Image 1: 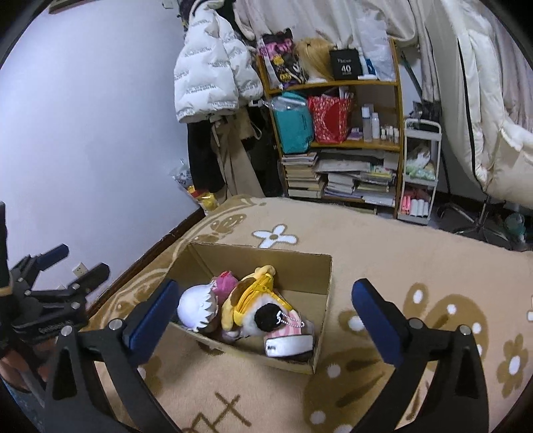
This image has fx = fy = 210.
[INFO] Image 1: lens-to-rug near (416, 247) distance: 0.36m.
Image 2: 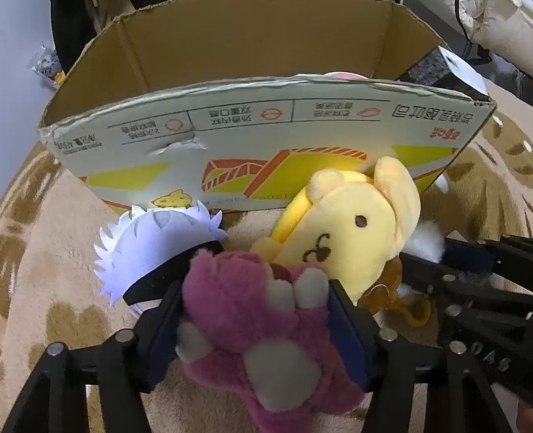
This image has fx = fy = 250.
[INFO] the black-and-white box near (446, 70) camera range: 0.08m.
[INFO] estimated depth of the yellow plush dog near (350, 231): 0.12m.
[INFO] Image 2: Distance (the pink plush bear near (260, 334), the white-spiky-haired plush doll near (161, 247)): 0.07m.
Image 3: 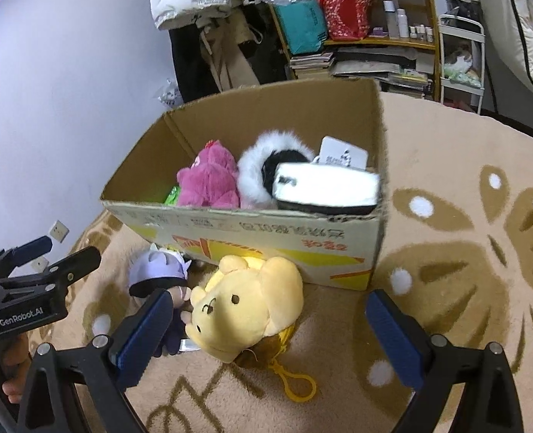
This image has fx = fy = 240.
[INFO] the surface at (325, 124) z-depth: 0.22m.
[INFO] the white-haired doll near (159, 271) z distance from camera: 0.20m.
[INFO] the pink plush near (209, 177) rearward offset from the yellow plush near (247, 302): 0.07m.
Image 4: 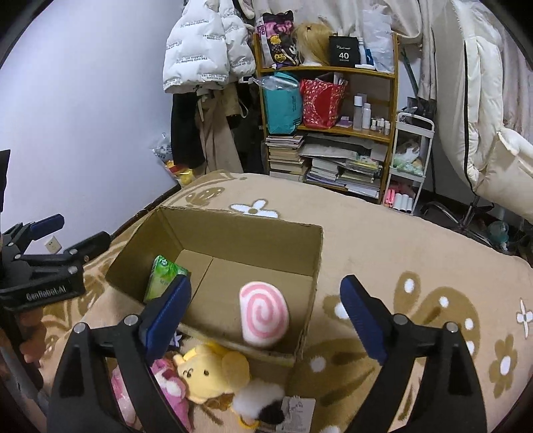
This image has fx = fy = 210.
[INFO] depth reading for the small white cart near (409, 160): 0.80m.
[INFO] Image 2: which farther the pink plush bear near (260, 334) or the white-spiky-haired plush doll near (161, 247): The white-spiky-haired plush doll.
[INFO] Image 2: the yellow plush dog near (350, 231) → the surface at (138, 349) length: 0.10m.
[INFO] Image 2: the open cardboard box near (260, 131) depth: 0.11m.
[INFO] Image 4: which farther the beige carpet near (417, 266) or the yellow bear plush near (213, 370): The beige carpet.
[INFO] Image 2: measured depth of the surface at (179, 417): 0.11m.
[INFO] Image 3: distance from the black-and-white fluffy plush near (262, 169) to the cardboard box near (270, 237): 0.05m.
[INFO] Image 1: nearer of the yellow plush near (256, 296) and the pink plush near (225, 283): The yellow plush.
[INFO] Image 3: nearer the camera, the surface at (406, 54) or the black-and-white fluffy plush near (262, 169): The black-and-white fluffy plush near (262, 169).
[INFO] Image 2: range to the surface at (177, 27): 0.16m.
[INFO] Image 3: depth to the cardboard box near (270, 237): 0.14m.
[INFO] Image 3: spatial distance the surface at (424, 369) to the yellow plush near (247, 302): 0.11m.
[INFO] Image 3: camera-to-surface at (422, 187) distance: 0.22m.
